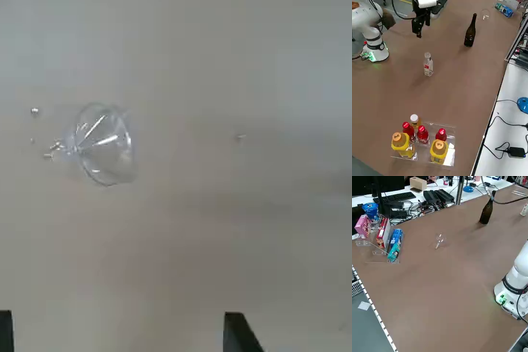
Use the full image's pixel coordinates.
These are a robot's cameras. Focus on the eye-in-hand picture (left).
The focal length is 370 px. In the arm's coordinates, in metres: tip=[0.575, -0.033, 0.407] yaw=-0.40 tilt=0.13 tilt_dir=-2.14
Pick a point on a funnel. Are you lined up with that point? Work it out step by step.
Funnel: at (101, 143)
Where the gripper would land: (144, 161)
Error right in the image ≈ -0.065 m
Error up in the image ≈ 0.027 m
Image right, in the arm's axes = (cos(yaw), sin(yaw)) = (cos(-0.40), sin(-0.40)) = (0.921, -0.389)
Image up, in the arm's axes = (-sin(yaw), cos(yaw)) = (0.389, 0.921)
Move = error right × image right + error up × image up = -0.065 × (0.921, -0.389) + 0.027 × (0.389, 0.921) = (-0.049, 0.050) m
Target = tip + move = (0.575, -0.033) + (-0.049, 0.050) = (0.526, 0.017) m
Distance to move = √((-0.049)² + 0.050²) = 0.070 m
Lined up (within 0.02 m)? 0.070 ≥ 0.02, so no
